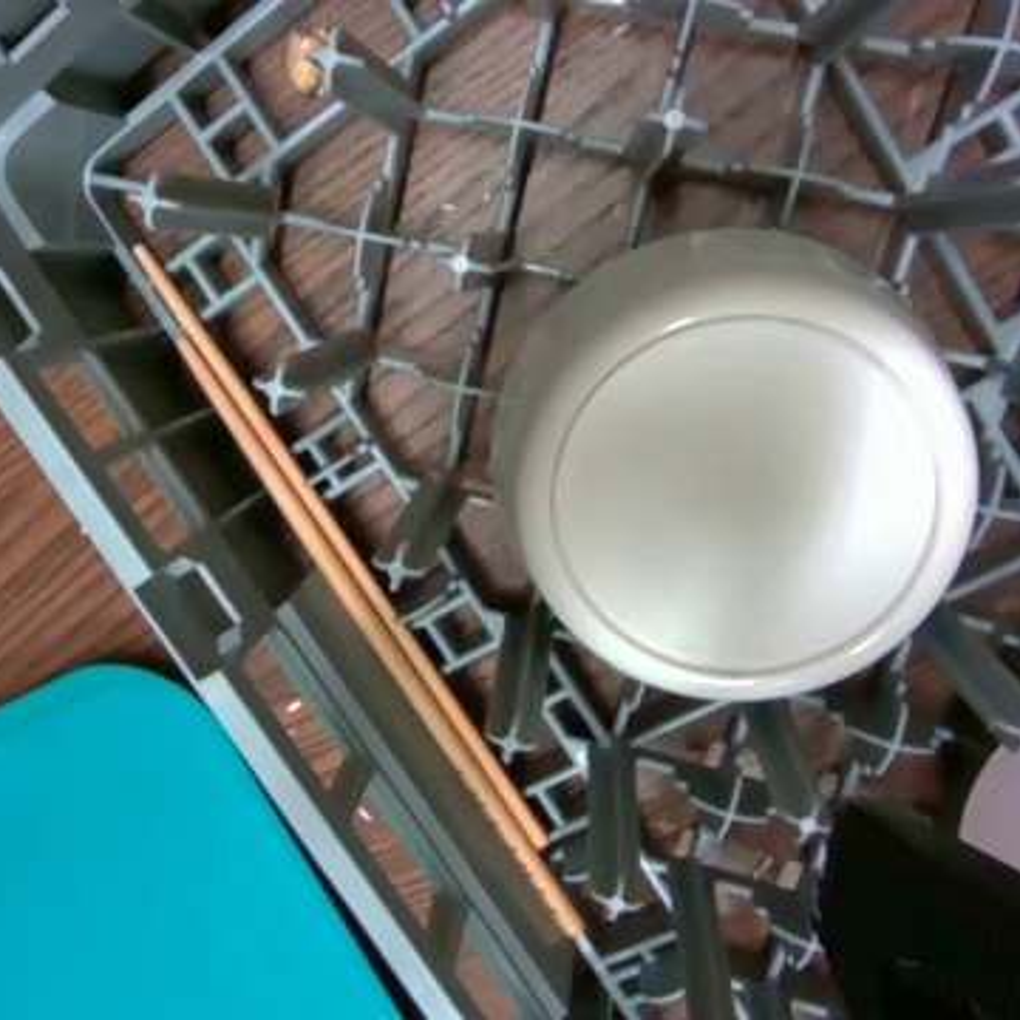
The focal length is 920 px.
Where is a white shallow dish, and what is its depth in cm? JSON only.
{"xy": [735, 449], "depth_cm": 19.8}
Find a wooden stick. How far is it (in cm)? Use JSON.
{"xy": [298, 505], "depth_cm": 30.3}
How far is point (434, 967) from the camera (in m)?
0.252
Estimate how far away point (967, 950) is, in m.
0.072
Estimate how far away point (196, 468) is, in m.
0.281
